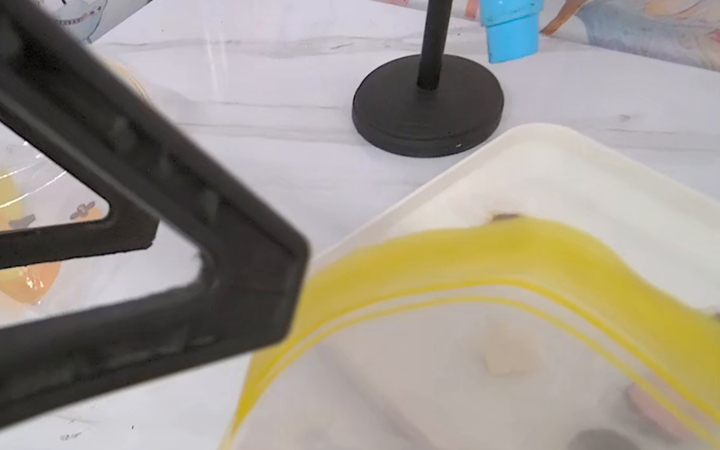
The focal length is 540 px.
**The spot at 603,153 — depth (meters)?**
0.427

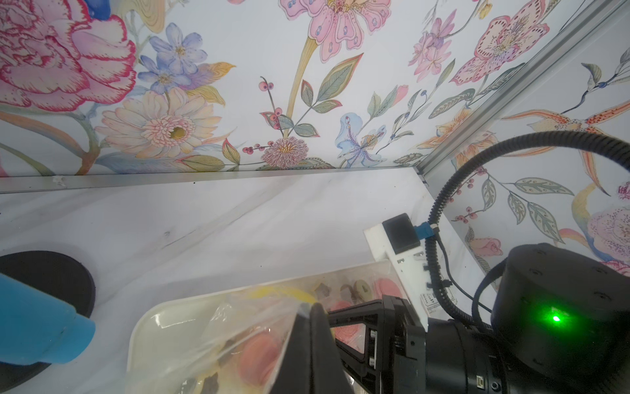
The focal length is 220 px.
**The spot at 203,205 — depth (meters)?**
0.331

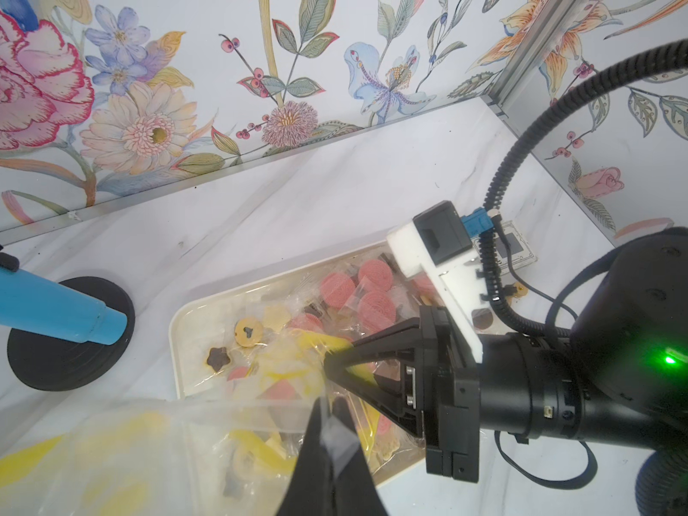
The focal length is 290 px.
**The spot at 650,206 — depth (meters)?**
0.489

